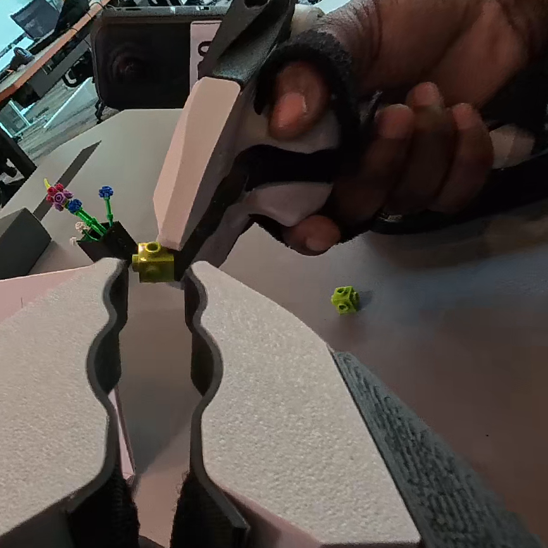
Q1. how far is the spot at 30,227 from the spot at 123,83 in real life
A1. 32.1 cm.

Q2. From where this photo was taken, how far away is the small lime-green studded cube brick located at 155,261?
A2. 13.4 cm.

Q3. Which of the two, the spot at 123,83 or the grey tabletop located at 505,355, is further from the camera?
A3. The spot at 123,83.

